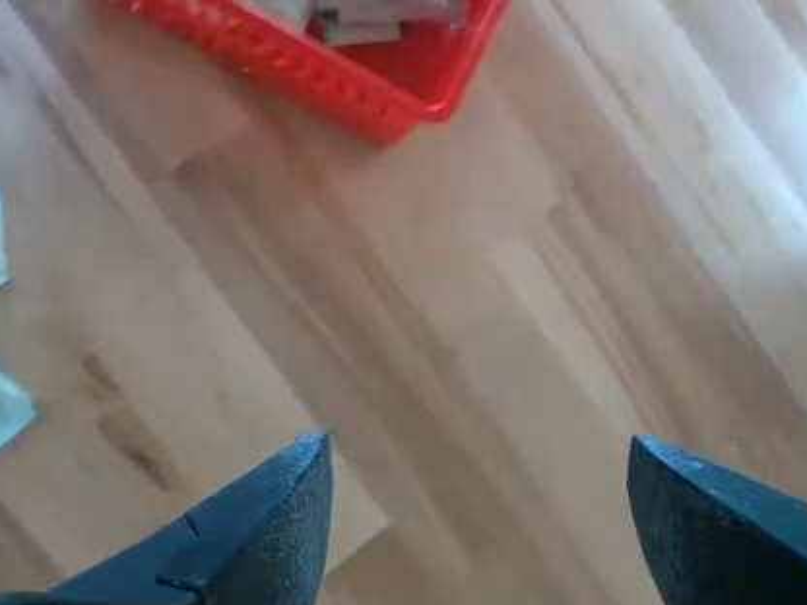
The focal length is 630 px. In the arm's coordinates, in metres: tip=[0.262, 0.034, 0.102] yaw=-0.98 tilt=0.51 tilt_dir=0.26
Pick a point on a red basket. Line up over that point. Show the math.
Red basket: pixel (383, 86)
Spot straight below the gripper: (400, 445)
Gap right in the image ≈ -0.013 m
Gap up in the image ≈ 0.100 m
Image right, in the arm's axes = (cos(yaw), sin(yaw)) = (cos(-0.98), sin(-0.98)) = (0.557, -0.830)
Image up, in the arm's axes = (-sin(yaw), cos(yaw)) = (0.830, 0.557)
Move = gap right * image right + gap up * image up = -0.013 * (0.557, -0.830) + 0.100 * (0.830, 0.557) = (0.076, 0.066) m
Goal = tip + move = (0.262, 0.034) + (0.076, 0.066) = (0.338, 0.100) m
Distance to move = sqrt(0.076^2 + 0.066^2) = 0.101 m
Lined up before the move (within 0.02 m)? 0.101 >= 0.02, so no
